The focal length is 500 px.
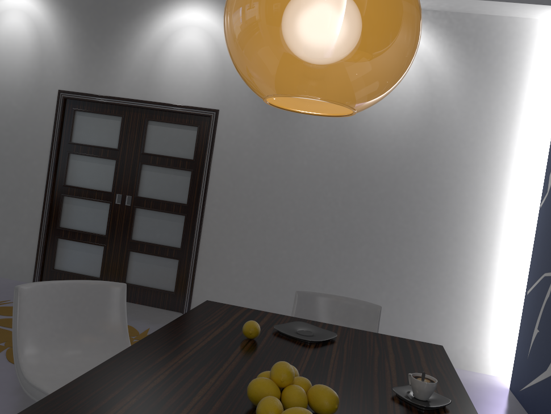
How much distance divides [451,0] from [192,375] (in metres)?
4.04

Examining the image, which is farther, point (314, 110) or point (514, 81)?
point (514, 81)

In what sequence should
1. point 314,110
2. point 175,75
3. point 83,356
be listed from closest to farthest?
point 314,110 < point 83,356 < point 175,75

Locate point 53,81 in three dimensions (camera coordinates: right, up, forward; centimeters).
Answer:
(-233, 132, 530)

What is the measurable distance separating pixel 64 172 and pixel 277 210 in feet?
7.57

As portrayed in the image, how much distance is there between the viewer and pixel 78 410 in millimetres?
1197

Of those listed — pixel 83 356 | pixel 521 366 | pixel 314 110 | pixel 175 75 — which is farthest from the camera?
pixel 175 75

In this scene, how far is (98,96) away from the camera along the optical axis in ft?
17.0

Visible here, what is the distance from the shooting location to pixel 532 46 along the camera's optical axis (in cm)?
444

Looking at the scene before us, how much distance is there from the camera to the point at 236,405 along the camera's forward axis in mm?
1344

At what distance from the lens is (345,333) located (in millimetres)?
2230

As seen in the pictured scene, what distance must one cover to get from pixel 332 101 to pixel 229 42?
21cm

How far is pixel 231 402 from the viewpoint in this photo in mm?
1358

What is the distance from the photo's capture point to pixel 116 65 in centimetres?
517

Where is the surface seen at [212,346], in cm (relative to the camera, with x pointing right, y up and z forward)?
(-23, -50, 180)

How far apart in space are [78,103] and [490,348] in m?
4.70

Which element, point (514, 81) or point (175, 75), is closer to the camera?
point (514, 81)

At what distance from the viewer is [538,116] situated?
444cm

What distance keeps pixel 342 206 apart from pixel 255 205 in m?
0.85

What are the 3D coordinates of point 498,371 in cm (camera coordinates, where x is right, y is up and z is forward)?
(200, -147, 451)

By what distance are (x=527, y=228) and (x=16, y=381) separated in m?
4.14

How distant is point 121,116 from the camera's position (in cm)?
518

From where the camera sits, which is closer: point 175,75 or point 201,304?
point 201,304
